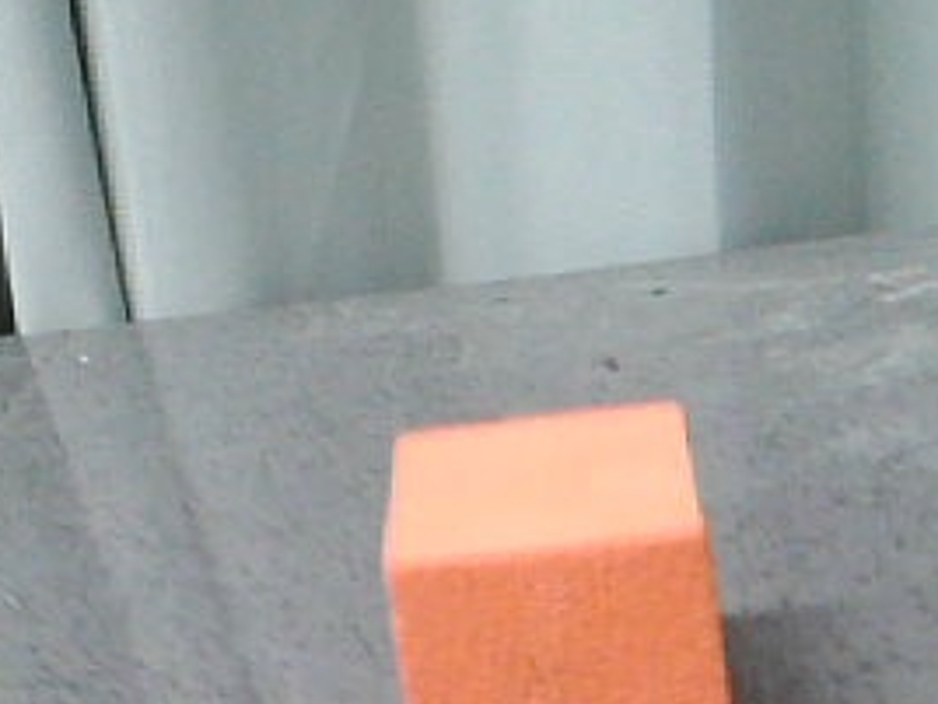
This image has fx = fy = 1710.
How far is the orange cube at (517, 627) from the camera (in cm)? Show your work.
Real size ≈ 6.0 cm
Edges: (398, 642), (718, 604)
Size in pixels = √((718 − 398)² + (642 − 604)²) = 322 px
Distance from the camera = focal length × real size ÷ size in pixels = 1710 × 6.0 ÷ 322 = 31.9 cm
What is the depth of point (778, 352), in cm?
57.5
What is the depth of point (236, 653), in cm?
43.4
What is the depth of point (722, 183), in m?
0.665
